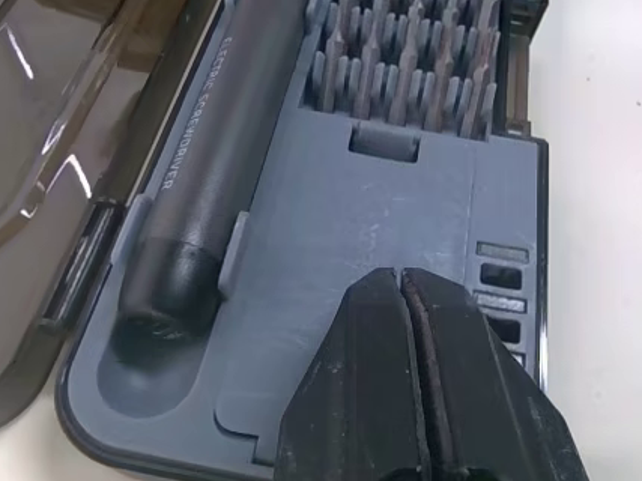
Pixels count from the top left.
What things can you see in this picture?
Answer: I can see an open case with a clear lid, an electric screwdriver, rows of metal bits, and the black gripper fingers.
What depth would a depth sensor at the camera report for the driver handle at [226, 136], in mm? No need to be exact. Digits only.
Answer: 109
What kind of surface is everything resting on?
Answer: Everything is resting on a plain white surface.
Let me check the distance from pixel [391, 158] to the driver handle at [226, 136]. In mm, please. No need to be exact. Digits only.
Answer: 34
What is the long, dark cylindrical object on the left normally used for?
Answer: Driving screws
